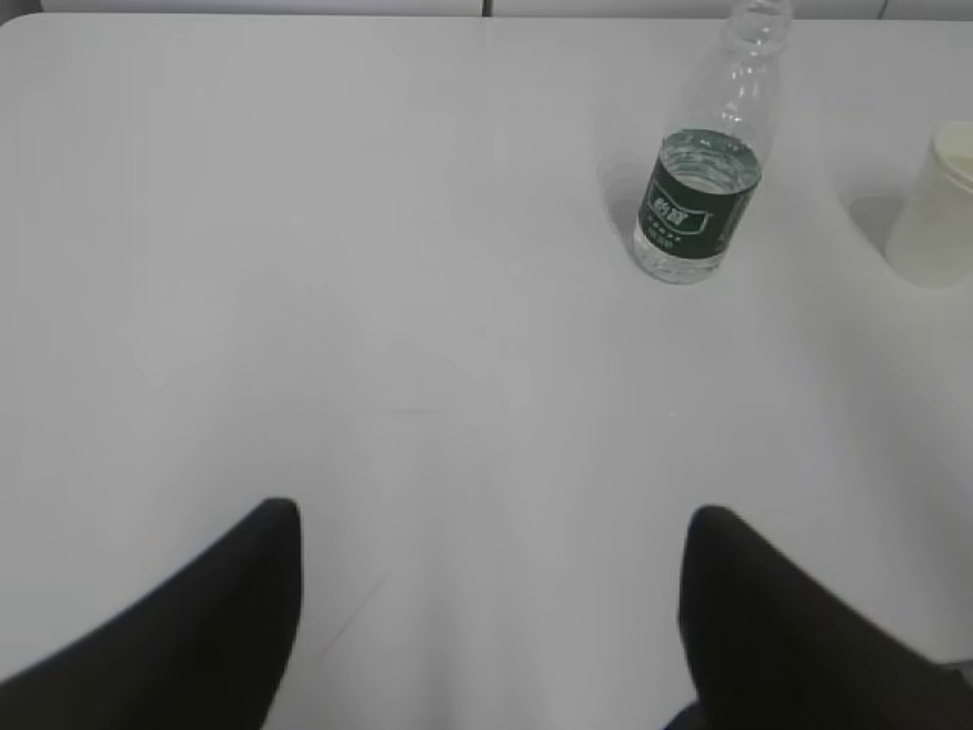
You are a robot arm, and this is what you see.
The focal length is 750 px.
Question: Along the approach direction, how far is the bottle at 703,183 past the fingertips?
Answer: Roughly 31.0 cm

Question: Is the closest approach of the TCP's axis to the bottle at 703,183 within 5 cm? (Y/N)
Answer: N

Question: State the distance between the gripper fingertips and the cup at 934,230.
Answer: Roughly 44.0 cm

